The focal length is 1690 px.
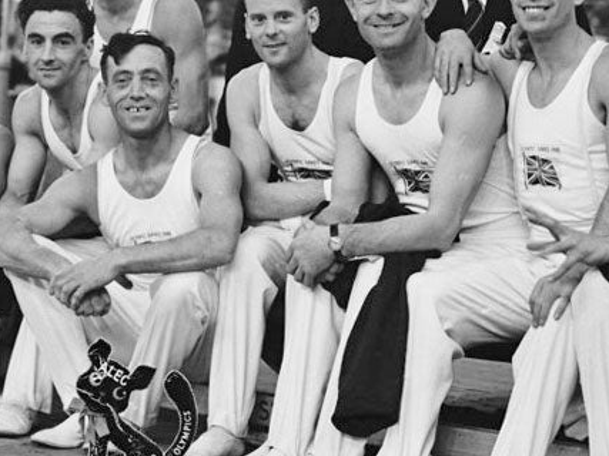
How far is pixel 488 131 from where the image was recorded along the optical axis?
14.5 feet

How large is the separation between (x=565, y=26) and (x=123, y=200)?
142 cm

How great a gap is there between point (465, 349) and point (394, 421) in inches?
12.2

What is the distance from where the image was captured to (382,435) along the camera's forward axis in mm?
4745

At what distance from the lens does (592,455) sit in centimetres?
406

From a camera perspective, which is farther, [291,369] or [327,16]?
[327,16]

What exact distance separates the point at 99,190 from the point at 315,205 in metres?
0.65

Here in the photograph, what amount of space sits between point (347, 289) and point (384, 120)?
47 centimetres

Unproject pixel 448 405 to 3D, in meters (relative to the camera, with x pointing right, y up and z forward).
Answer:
(0.41, -0.51, 4.84)

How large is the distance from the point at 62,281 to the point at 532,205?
4.41 feet

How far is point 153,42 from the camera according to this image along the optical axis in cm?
474

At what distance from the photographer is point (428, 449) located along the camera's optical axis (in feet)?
14.2

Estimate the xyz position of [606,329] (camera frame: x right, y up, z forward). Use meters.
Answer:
(0.72, -0.24, 4.00)

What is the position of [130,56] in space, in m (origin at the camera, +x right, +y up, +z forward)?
(-0.49, 0.48, 4.73)

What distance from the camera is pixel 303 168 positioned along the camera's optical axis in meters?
4.92

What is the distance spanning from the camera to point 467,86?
173 inches

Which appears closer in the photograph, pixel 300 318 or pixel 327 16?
pixel 300 318

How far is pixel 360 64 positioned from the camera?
4.89m

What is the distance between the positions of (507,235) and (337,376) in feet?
2.00

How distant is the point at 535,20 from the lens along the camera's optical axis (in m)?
4.24
